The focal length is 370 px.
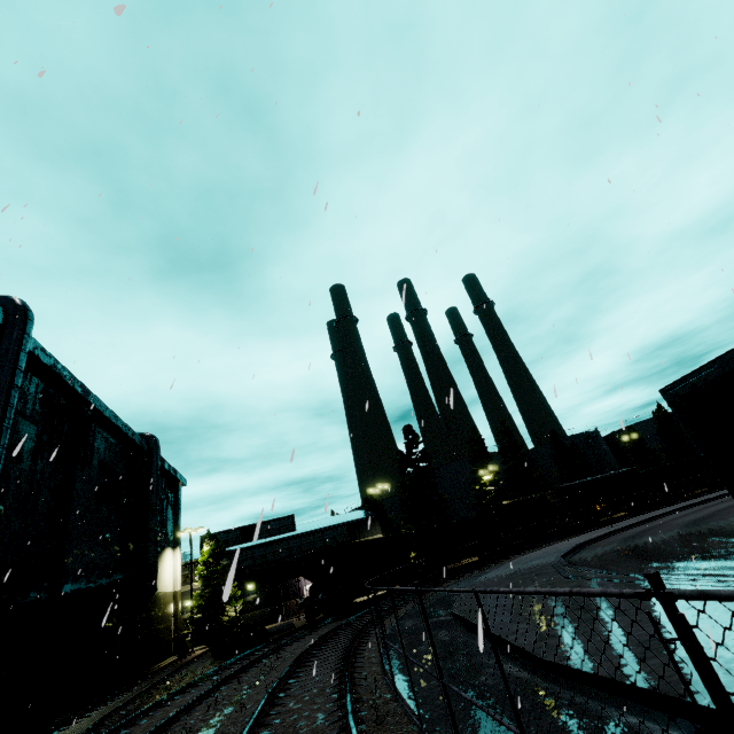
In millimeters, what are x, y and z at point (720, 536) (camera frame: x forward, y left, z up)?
(16672, -16073, -7685)

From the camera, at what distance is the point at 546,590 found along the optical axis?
94.7 inches

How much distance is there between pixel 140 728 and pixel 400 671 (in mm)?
8035

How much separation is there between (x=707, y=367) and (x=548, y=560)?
23158 mm

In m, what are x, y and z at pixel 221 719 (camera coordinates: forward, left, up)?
(9.98, 3.95, -9.59)

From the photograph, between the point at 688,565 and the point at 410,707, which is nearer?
the point at 410,707

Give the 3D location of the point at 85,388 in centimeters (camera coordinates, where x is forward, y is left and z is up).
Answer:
(2173, 1667, -126)

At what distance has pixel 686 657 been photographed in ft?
18.9

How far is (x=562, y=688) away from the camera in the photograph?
6.84m

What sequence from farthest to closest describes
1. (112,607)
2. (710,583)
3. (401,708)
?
(112,607), (710,583), (401,708)

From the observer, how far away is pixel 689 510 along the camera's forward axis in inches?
1277

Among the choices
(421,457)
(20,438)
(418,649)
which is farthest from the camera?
(421,457)

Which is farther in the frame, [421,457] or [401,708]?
[421,457]

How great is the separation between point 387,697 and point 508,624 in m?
4.66

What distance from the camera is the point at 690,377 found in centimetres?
548

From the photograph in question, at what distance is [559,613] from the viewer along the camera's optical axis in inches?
408

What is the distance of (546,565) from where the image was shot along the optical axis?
69.2 ft

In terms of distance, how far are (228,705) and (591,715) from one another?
10.9 metres

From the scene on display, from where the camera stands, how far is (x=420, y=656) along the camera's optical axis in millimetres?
10633

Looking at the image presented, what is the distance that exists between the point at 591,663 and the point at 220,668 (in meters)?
17.0

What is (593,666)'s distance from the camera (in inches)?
250

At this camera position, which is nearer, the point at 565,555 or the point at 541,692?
the point at 541,692

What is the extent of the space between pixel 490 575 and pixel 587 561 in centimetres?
653
